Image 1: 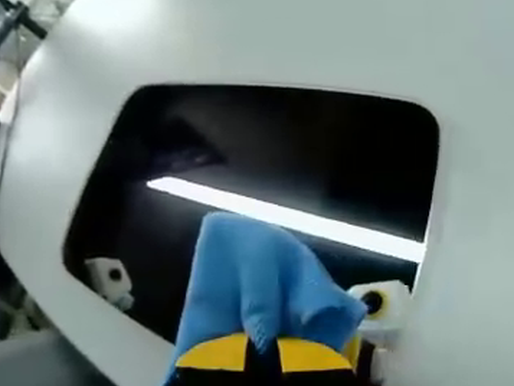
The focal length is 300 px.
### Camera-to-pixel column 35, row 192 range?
10.2 inches.

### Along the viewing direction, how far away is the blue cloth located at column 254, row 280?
4.6 inches.

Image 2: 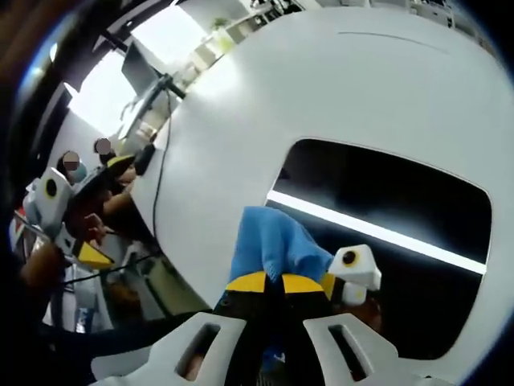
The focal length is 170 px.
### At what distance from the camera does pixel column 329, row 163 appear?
5.7 inches.

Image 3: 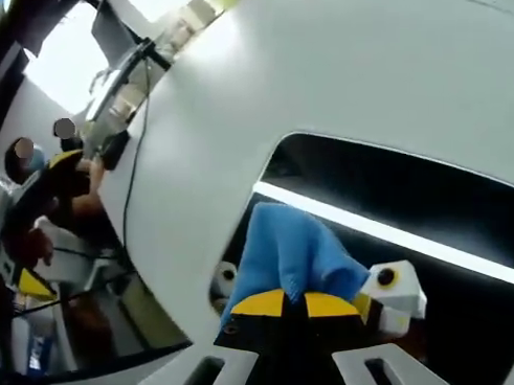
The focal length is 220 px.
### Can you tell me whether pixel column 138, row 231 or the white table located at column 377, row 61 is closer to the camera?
The white table located at column 377, row 61.

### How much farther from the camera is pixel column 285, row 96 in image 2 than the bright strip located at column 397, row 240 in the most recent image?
4.1 inches.

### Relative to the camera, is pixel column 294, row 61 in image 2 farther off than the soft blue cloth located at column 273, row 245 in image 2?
Yes.

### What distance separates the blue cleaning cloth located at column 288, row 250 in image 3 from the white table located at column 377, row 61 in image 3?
7.7 inches.

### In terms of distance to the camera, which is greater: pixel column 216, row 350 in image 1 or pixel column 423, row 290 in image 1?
Pixel column 423, row 290 in image 1.

